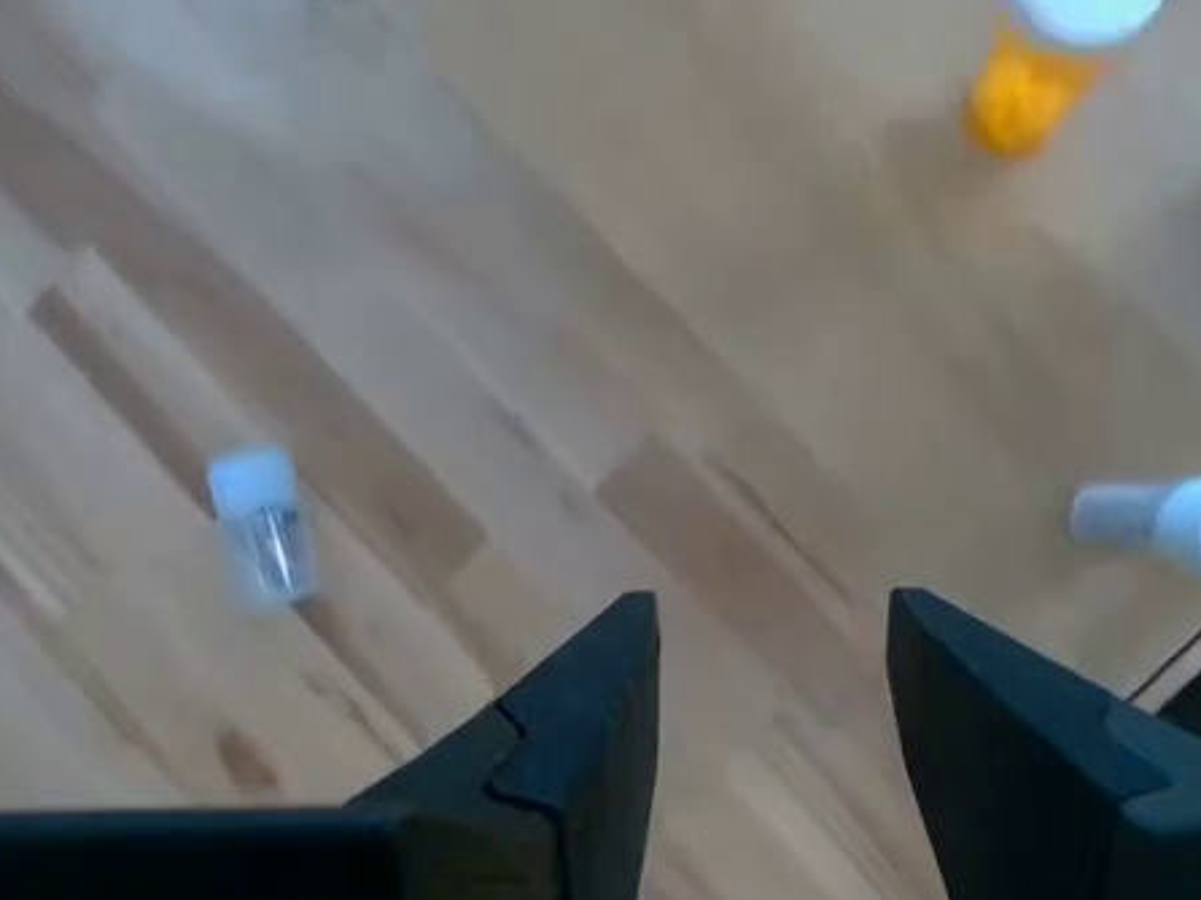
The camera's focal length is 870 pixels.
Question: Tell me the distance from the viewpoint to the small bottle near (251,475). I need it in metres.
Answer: ~0.363 metres

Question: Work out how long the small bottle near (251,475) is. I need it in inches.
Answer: ~2.6 inches

